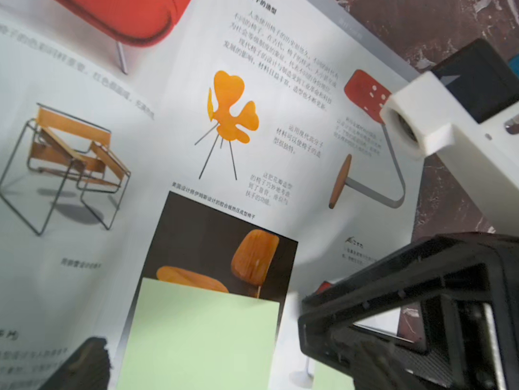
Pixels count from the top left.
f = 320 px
Determine the lateral and vertical displacement of the end effector required to align it with the pale green sticky note at (196, 367) in the gripper frame. Answer in cm. Format: JSON Count left and down as positive.

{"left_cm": 1.5, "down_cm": 6.0}

Give the straight-line distance between the booklet at (80, 135) and the tool tip. Answer in cm. Format: JSON

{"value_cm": 8.8}

How much approach distance remains between the fingertips and the pale green sticky note at (196, 367), in cm? Format: JSON

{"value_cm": 3.4}

